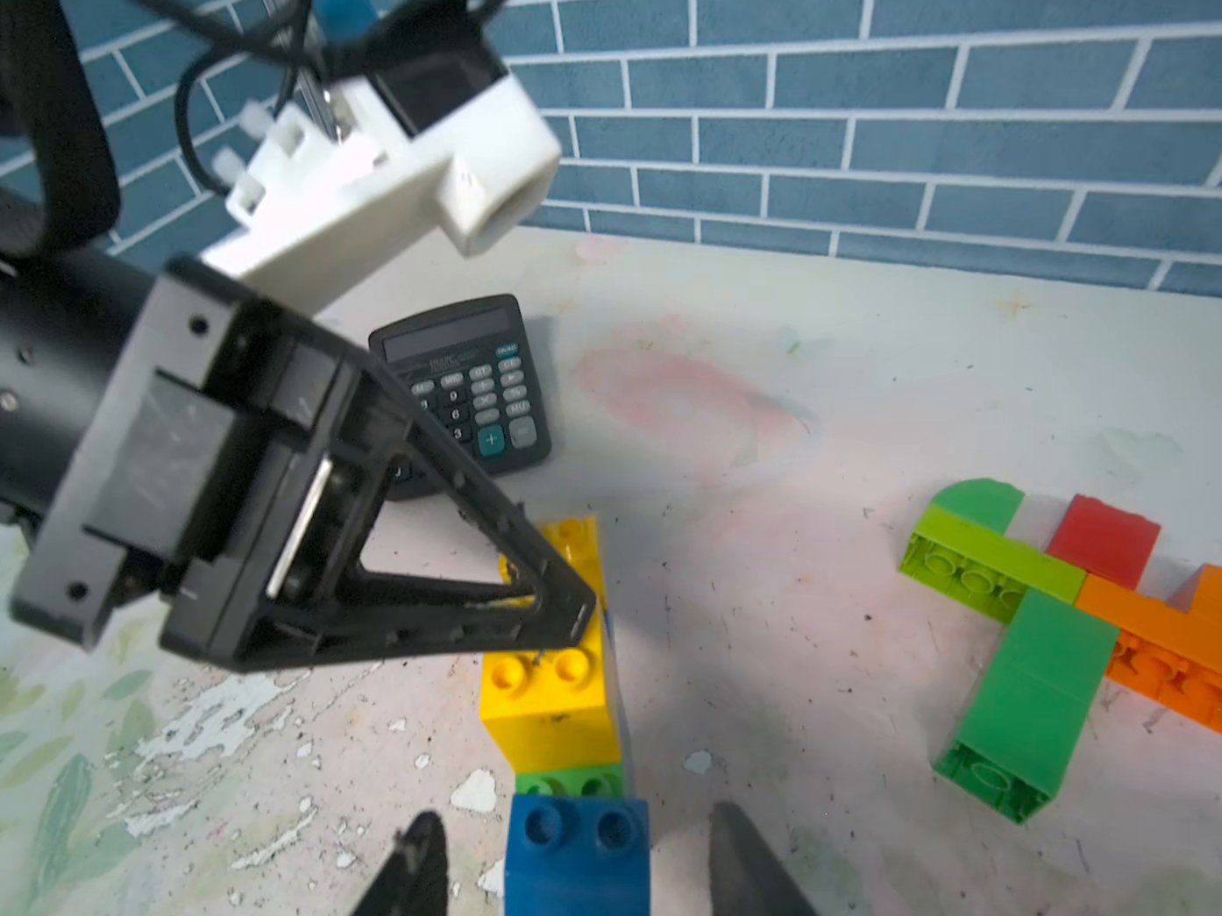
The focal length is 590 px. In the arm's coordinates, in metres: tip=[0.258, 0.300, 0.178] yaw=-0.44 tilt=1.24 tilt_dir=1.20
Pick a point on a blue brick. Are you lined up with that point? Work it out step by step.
Blue brick: at (575, 903)
Spot straight below the gripper: (604, 900)
Gap right in the picture ≈ -0.007 m
Gap up in the picture ≈ 0.000 m
Picture right, in the arm's axes = (cos(yaw), sin(yaw)) = (cos(-0.44), sin(-0.44)) = (0.905, -0.426)
Picture up, in the arm's axes = (-sin(yaw), cos(yaw)) = (0.426, 0.905)
Move = gap right × picture right + gap up × picture up = -0.007 × (0.905, -0.426) + 0.000 × (0.426, 0.905) = (-0.006, 0.003) m
New position = tip + move = (0.258, 0.300) + (-0.006, 0.003) = (0.252, 0.303) m
Distance to move = √((-0.006)² + 0.003²) = 0.007 m
Lined up (within 0.02 m)? 0.007 < 0.02, so yes
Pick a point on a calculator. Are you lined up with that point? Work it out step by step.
Calculator: at (468, 385)
Spot straight below the gripper: (604, 900)
Gap right in the picture ≈ -0.099 m
Gap up in the picture ≈ 0.321 m
Picture right, in the arm's axes = (cos(yaw), sin(yaw)) = (cos(-0.44), sin(-0.44)) = (0.905, -0.426)
Picture up, in the arm's axes = (-sin(yaw), cos(yaw)) = (0.426, 0.905)
Move = gap right × picture right + gap up × picture up = -0.099 × (0.905, -0.426) + 0.321 × (0.426, 0.905) = (0.047, 0.333) m
New position = tip + move = (0.258, 0.300) + (0.047, 0.333) = (0.305, 0.633) m
Distance to move = √(0.047² + 0.333²) = 0.336 m
Lined up (within 0.02 m)? 0.336 ≥ 0.02, so no
